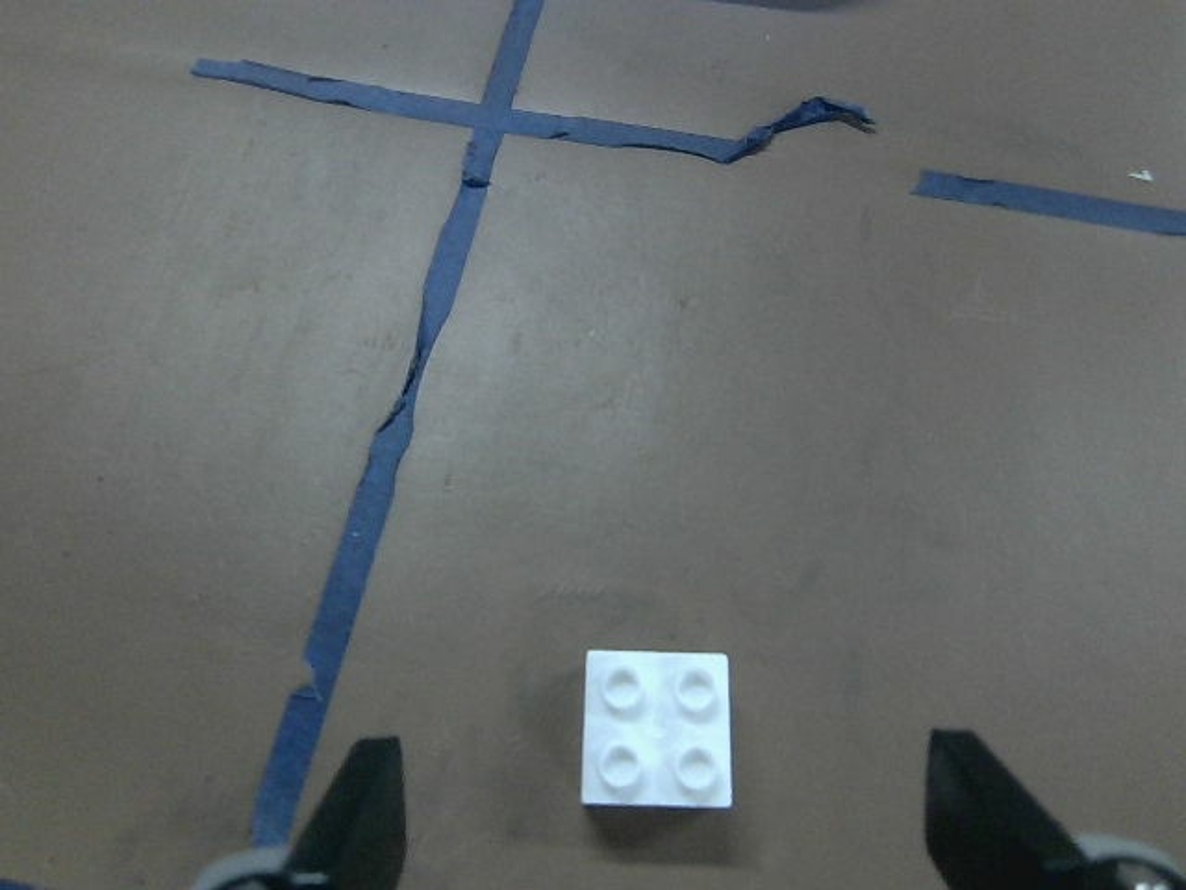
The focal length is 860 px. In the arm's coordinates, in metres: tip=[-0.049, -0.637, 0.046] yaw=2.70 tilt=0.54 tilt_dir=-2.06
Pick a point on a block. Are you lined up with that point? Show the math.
Block: pixel (656, 705)
Spot straight below the gripper: (651, 765)
Gap right in the image ~ 0.002 m
Gap up in the image ~ 0.012 m
Image right, in the arm's axes = (cos(yaw), sin(yaw)) = (cos(2.70), sin(2.70)) = (-0.904, 0.427)
Image up, in the arm's axes = (-sin(yaw), cos(yaw)) = (-0.427, -0.904)
Move = gap right * image right + gap up * image up = 0.002 * (-0.904, 0.427) + 0.012 * (-0.427, -0.904) = (-0.007, -0.010) m
Target = tip + move = (-0.049, -0.637) + (-0.007, -0.010) = (-0.056, -0.647) m
Distance to move = sqrt((-0.007)**2 + (-0.010)**2) = 0.012 m
Lined up (within 0.02 m)? 0.012 < 0.02, so yes
